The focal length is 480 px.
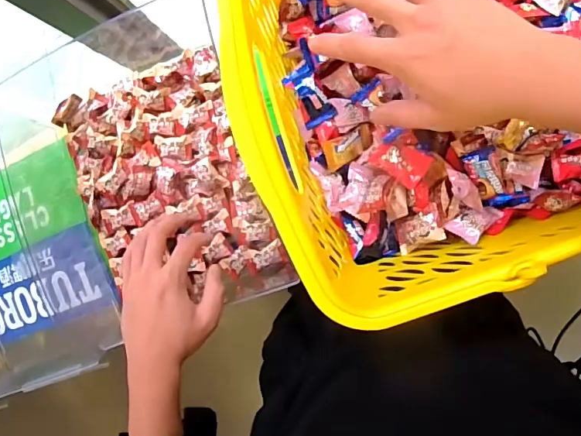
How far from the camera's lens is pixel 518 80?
0.244 meters

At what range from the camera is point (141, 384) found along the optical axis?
0.423 meters

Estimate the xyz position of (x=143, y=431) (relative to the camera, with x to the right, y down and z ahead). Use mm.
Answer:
(-153, 202, 413)

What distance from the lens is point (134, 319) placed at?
43.8 cm

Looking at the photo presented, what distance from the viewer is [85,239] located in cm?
56.1

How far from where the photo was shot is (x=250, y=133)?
0.295 meters

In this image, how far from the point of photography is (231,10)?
29.1 centimetres

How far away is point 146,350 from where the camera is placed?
1.392 feet

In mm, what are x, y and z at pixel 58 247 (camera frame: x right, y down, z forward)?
(-312, 42, 575)

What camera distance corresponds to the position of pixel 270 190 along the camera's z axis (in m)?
0.294

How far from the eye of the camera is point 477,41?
25.4 cm

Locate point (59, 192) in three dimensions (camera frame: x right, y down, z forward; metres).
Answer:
(-0.299, -0.025, 0.553)
